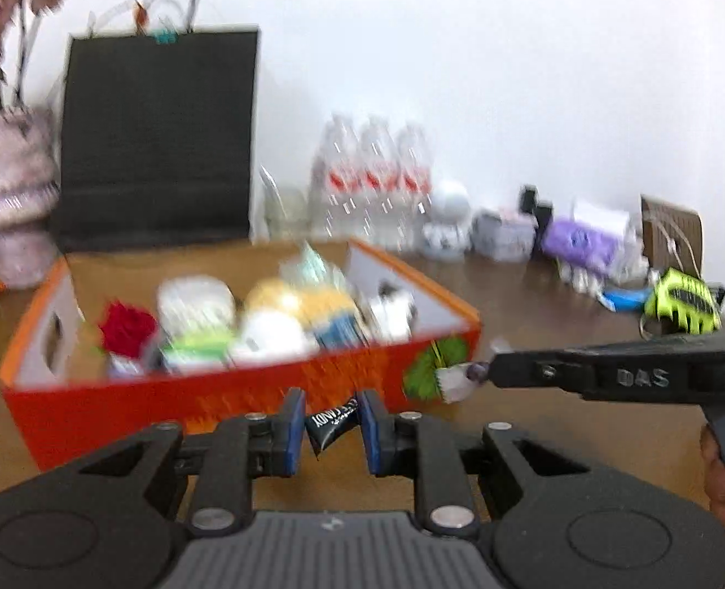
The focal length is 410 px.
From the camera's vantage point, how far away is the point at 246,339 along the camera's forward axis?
29.4 centimetres

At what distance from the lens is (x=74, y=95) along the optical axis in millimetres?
360

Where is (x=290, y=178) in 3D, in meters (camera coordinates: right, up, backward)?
(-0.113, 0.184, -0.623)

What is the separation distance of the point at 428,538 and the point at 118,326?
296mm

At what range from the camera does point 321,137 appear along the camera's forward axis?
61.4cm

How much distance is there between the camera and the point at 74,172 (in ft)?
1.29

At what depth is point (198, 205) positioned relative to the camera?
47.2 centimetres

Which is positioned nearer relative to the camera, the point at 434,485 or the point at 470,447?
the point at 434,485

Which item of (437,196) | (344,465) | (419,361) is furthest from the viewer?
(437,196)

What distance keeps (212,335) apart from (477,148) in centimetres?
61.6

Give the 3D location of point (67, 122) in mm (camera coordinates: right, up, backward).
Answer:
(-351, 211, -367)

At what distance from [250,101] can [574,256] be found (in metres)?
0.55

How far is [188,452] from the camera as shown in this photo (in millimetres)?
87

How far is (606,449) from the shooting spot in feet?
0.90

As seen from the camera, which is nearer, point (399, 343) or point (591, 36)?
point (399, 343)

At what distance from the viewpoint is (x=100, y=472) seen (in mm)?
67

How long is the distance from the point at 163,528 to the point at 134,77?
511mm

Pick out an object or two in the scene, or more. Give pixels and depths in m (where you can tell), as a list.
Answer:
- black candy packet (332, 420)
- black paper bag (161, 138): 0.426 m
- sweet (455, 382)
- orange cardboard box (204, 409): 0.217 m
